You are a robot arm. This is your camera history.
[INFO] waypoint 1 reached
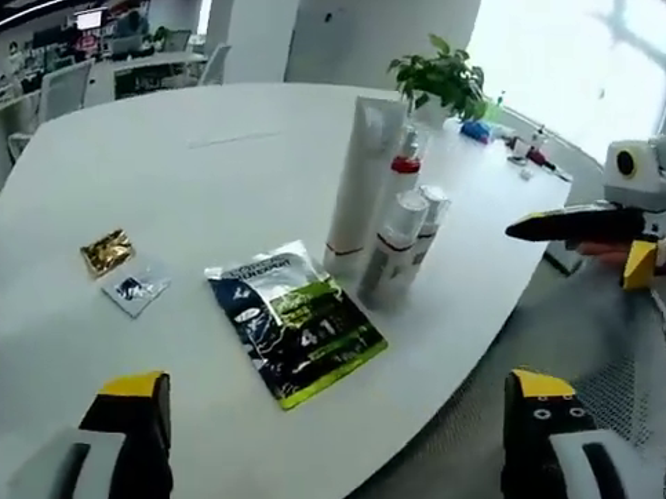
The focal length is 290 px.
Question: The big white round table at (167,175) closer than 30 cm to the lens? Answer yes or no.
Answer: no

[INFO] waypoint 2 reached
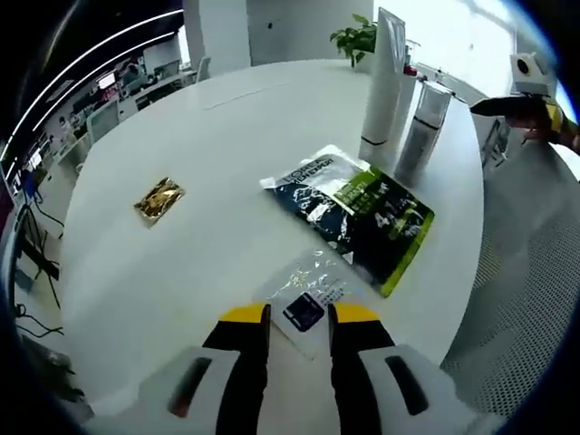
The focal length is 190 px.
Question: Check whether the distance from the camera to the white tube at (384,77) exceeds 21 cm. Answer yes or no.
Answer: no

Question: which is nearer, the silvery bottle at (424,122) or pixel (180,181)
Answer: the silvery bottle at (424,122)

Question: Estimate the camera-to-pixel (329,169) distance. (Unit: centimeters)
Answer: 20.6 cm

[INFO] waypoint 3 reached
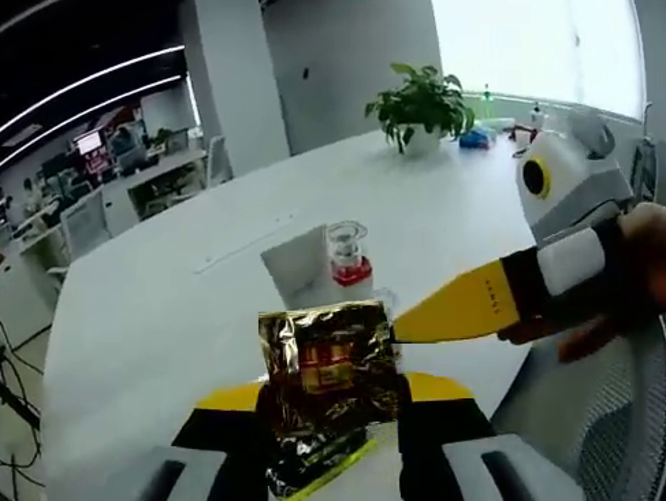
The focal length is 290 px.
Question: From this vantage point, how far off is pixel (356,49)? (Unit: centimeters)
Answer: 246.7 cm

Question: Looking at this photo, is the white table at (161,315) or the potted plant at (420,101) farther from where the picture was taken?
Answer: the potted plant

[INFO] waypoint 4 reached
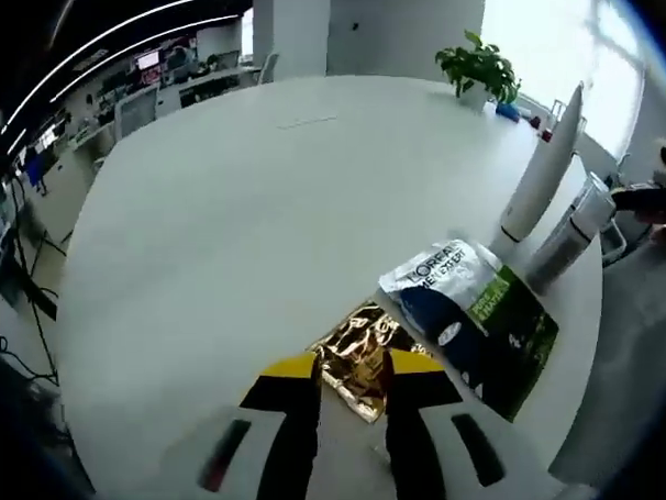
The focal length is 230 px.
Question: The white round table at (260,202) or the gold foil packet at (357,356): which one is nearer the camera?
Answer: the gold foil packet

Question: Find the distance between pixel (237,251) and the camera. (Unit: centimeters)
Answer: 19.4 cm

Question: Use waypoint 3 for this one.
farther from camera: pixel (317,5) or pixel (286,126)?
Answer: pixel (286,126)

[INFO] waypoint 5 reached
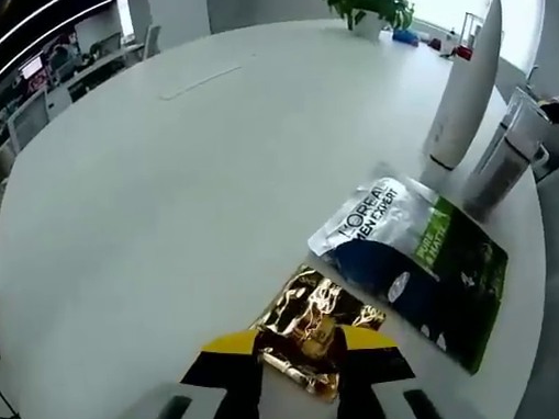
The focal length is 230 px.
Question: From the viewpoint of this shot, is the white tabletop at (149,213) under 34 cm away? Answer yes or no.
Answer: yes

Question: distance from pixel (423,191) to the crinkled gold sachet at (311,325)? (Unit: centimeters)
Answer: 14.5 cm

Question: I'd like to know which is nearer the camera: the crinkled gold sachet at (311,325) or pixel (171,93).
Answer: the crinkled gold sachet at (311,325)

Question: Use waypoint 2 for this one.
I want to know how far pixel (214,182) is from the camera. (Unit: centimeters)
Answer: 20.7 cm

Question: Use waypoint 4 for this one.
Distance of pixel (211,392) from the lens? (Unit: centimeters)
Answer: 11.8 cm

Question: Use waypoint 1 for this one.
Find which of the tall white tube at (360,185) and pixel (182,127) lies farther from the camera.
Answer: pixel (182,127)

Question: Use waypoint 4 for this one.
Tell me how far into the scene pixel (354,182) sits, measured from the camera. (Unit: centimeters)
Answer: 26.3 cm

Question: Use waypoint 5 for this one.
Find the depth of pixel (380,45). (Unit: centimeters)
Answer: 60.8 cm

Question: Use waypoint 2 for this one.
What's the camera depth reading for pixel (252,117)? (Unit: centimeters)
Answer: 31.7 cm

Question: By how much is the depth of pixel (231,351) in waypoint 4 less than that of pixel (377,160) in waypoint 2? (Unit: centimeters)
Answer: 7.0 cm

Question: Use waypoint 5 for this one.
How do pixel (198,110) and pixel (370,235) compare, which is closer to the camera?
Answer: pixel (370,235)

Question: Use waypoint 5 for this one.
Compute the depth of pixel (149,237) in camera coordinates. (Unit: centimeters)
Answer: 16.3 cm

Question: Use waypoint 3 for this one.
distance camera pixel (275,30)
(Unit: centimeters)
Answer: 303.4 cm

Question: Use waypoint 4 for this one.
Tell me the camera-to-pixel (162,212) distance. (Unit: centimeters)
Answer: 23.1 cm

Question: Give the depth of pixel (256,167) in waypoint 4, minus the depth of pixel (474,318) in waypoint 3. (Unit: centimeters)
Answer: 17.1 cm

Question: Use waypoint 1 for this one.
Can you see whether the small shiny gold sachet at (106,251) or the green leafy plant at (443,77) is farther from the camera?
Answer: the green leafy plant

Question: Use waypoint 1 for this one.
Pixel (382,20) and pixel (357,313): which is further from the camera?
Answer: pixel (382,20)

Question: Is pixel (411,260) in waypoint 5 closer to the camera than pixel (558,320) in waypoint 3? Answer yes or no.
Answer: no

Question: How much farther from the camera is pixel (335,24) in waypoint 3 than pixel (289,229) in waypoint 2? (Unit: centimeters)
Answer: 226.4 cm

